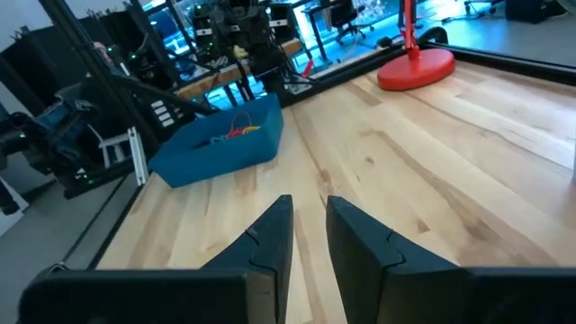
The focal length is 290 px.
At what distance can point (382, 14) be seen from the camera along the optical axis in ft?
13.511

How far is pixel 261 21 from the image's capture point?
529 mm

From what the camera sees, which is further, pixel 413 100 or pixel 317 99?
pixel 317 99

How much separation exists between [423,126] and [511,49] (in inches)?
101.03

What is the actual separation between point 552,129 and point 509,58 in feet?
0.707

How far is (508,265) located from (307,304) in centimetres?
16.6

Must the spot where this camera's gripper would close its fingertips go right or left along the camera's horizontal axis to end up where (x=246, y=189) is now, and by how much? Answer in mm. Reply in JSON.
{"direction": "left", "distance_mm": 77}

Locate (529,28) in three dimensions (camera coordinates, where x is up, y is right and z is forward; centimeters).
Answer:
(115.8, 211.4, 252.2)

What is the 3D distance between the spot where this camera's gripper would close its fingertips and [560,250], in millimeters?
231

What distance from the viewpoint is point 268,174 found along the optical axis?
49.1 centimetres

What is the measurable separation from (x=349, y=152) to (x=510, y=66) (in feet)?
0.991

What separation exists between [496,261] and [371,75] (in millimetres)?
556

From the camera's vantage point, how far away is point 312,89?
734 millimetres

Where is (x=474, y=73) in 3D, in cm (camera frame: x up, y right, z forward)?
(15.6, 33.2, 51.3)

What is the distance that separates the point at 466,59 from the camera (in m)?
0.567

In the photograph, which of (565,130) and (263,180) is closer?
(565,130)

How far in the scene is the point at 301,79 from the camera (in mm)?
763

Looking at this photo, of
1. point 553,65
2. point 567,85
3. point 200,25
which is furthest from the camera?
point 200,25

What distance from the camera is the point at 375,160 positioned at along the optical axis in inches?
16.04

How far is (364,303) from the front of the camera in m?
0.072

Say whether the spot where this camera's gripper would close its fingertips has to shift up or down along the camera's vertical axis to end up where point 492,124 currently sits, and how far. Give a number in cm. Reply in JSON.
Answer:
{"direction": "up", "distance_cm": 6.6}

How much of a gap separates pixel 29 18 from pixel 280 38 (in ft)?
12.442

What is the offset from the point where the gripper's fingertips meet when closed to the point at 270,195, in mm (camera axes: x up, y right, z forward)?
(-32, -35, 326)

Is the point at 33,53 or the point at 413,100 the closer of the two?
the point at 413,100

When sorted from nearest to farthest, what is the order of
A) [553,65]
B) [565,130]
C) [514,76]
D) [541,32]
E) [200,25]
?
[565,130]
[553,65]
[514,76]
[200,25]
[541,32]

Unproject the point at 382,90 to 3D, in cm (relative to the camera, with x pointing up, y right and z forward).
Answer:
(14.7, 19.9, 60.5)

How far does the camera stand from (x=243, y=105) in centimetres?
67.7
